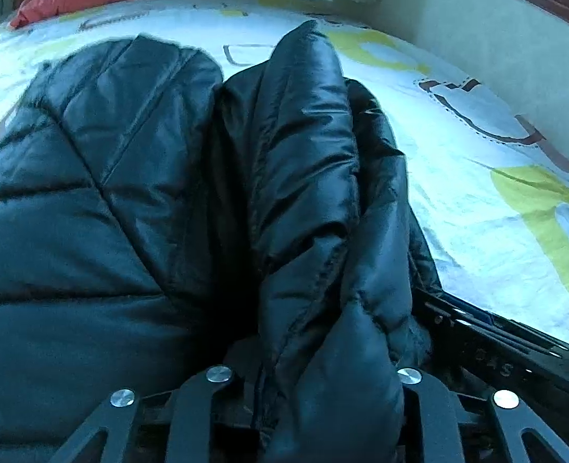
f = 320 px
Guess how far the point at (298, 353) is from the lens.
0.085 m
Pick the farther one: the point at (451, 111) or the point at (434, 130).
the point at (451, 111)
Next, the distance between the point at (562, 317) and the point at (393, 110).
0.348 m
Estimate depth: the point at (393, 110).
0.418 m
depth of the point at (562, 317)
0.215 m
How far into the scene is the point at (382, 74), counting from the camera?
0.515 m
the camera and the point at (335, 20) more than 1.4 m apart?
no
What's the distance between the point at (434, 130) and the point at (382, 74)?
0.187 m
